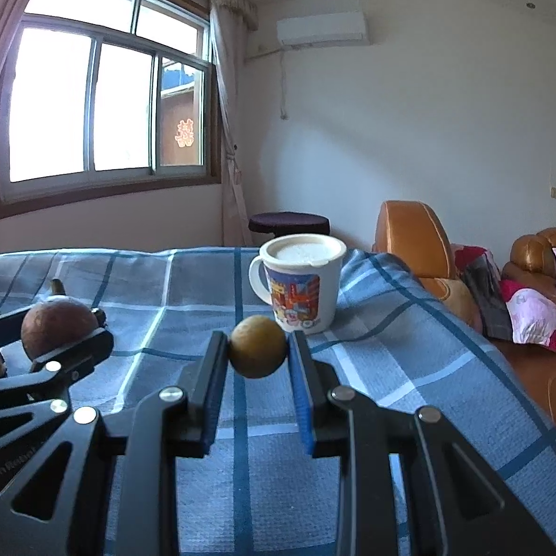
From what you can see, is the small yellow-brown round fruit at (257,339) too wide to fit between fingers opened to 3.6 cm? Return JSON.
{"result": false}
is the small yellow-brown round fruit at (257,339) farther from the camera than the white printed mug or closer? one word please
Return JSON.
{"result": "closer"}
